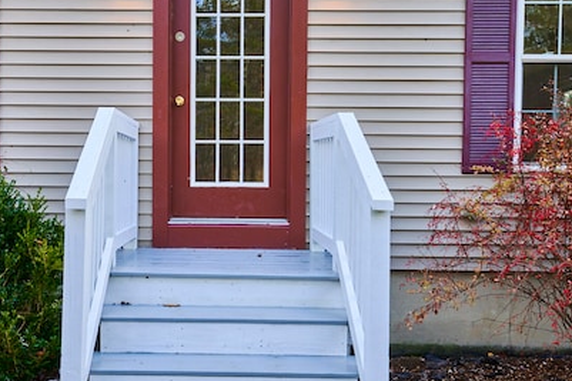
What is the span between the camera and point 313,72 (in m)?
4.49

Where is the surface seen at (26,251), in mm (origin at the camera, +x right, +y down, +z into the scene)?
(-1261, 298, 3100)

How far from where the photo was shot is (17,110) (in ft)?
14.2

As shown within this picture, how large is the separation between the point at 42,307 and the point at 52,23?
2.15 metres

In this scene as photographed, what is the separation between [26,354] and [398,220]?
103 inches

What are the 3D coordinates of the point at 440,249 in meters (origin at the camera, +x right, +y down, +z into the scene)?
(1.03, 0.40, 4.60)

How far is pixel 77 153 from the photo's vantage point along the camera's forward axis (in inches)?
173

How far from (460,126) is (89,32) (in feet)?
8.45

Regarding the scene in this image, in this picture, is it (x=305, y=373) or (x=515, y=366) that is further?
(x=515, y=366)

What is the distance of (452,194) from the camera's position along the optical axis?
458 centimetres

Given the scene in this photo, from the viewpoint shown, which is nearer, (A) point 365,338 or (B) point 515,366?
(A) point 365,338

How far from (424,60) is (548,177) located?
1219 mm

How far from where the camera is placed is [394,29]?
4543 mm

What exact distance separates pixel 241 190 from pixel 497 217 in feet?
5.51

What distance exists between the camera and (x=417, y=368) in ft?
14.3

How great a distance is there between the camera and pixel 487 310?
466cm

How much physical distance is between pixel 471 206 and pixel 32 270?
264 centimetres

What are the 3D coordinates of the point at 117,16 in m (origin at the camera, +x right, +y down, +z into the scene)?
(-1.13, -1.17, 4.36)

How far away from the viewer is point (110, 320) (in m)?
3.13

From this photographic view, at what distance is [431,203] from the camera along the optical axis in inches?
181

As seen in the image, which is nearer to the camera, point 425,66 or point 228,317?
point 228,317
